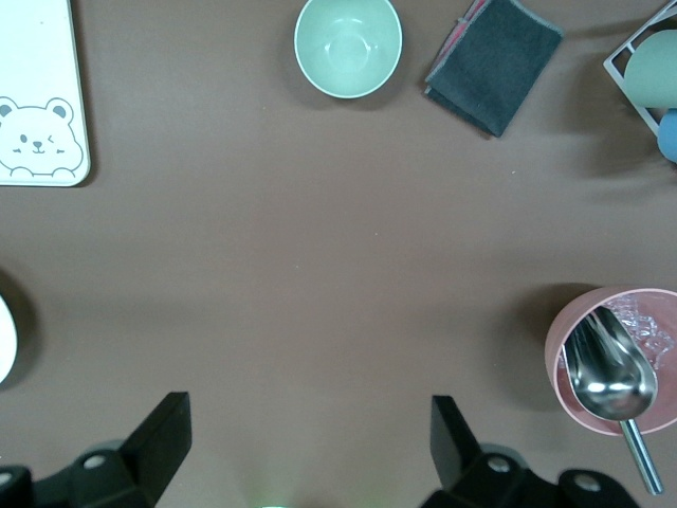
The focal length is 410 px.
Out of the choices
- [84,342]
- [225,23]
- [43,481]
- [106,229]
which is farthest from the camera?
[84,342]

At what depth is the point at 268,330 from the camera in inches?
23.20

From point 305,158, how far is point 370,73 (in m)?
0.131

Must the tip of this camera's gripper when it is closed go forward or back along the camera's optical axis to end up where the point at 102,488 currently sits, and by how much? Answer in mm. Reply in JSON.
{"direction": "back", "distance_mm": 69}

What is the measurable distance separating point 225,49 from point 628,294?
60.8 centimetres

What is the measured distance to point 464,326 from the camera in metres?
0.582

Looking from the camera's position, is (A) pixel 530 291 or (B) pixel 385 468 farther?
(B) pixel 385 468

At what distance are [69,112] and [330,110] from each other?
0.336m

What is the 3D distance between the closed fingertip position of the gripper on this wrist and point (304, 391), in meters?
0.470

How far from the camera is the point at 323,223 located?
0.553 meters

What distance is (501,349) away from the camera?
1.930 feet

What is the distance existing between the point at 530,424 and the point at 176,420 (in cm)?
62.0

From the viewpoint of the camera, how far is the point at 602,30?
0.493m

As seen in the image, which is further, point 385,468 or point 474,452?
point 385,468

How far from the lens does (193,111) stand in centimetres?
52.3

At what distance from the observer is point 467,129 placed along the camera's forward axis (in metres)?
0.522

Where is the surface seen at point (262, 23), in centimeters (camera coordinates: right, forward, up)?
(-9.6, 49.8, 28.4)

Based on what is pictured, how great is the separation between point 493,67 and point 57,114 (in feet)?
1.809

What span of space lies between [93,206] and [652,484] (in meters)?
0.797

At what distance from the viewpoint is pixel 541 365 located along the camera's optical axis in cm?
59.3

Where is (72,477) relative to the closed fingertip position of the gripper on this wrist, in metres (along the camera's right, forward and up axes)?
(-0.055, -0.064, 0.005)

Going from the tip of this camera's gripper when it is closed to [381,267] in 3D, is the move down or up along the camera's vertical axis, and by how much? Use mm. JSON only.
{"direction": "up", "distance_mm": 44}

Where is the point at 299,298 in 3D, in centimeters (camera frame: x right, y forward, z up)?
(-5.8, 57.8, -6.1)

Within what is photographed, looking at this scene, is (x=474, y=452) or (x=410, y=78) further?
(x=410, y=78)

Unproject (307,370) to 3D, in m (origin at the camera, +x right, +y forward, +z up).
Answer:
(-0.050, 0.602, -0.170)

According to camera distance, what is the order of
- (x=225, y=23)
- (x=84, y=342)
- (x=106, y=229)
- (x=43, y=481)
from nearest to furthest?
(x=43, y=481) → (x=225, y=23) → (x=106, y=229) → (x=84, y=342)

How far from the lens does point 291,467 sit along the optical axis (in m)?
0.640
